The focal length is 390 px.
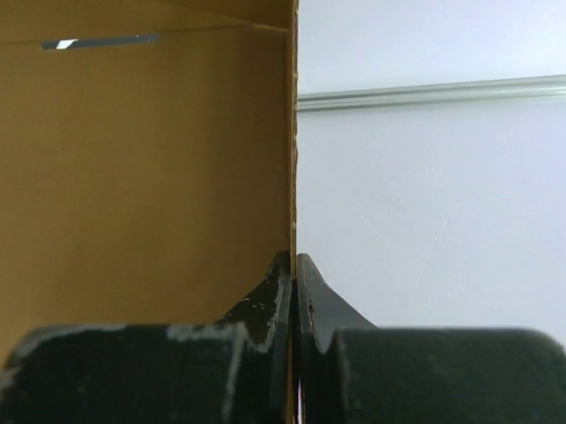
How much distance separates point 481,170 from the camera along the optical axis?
2.024 feet

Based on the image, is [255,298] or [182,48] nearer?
[255,298]

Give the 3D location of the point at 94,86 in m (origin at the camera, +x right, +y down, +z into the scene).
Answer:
(-0.101, -0.068, 0.208)

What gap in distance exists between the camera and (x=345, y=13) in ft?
1.927

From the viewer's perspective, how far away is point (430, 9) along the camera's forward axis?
22.12 inches

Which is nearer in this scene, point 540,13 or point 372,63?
point 540,13

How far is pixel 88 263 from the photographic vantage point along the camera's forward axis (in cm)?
20.6

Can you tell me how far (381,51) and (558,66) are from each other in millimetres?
296

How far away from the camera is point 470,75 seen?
2.170 feet

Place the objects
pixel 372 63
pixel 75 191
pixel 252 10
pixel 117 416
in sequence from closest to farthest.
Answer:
pixel 117 416 < pixel 252 10 < pixel 75 191 < pixel 372 63

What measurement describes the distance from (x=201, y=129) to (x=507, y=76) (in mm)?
655

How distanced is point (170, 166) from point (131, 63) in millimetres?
60

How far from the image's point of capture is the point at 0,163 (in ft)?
0.697

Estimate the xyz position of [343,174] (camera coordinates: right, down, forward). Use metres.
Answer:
(0.106, -0.066, 0.675)

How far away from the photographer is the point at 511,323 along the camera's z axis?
50.4 centimetres

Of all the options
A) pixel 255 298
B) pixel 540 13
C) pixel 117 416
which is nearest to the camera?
pixel 117 416

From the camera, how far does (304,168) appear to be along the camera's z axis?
27.51 inches

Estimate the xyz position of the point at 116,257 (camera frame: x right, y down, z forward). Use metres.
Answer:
(-0.087, 0.024, 0.204)

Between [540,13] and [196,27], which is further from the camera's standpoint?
[540,13]

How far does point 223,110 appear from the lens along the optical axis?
0.201m

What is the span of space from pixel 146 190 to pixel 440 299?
18.53 inches

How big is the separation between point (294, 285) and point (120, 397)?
7.8 cm

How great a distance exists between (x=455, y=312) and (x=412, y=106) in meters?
0.380
